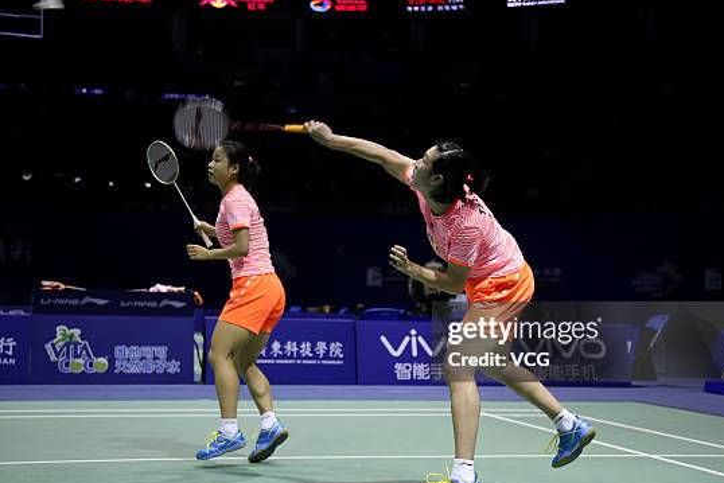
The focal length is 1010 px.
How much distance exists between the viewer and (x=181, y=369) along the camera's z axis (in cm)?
1238

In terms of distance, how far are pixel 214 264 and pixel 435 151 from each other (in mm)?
21070

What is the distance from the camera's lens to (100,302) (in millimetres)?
12099

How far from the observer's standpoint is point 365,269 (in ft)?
83.9

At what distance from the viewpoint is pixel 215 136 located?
7.15 meters

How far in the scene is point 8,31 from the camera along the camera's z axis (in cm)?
2237

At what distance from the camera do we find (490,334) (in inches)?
186

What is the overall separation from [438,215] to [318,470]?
1912 millimetres

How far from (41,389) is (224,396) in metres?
6.17

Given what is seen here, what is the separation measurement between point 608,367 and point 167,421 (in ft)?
23.4

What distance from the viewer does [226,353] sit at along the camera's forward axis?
232 inches

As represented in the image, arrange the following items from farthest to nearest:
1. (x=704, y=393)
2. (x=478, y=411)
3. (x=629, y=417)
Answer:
1. (x=704, y=393)
2. (x=629, y=417)
3. (x=478, y=411)

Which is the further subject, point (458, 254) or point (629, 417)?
point (629, 417)

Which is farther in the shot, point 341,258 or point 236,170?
point 341,258

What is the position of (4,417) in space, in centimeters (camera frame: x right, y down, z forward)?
(-298, 147, 841)

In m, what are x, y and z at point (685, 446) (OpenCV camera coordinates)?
(2.32, 1.47, 7.24)

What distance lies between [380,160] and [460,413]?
130 cm

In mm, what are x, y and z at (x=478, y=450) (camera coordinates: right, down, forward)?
(779, 1397, 6761)

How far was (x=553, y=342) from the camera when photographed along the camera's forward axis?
13.9 m

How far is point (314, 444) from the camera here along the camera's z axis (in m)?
7.02

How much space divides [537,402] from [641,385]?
29.6 feet

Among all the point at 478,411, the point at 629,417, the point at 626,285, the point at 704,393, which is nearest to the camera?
the point at 478,411

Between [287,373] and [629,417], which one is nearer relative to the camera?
[629,417]
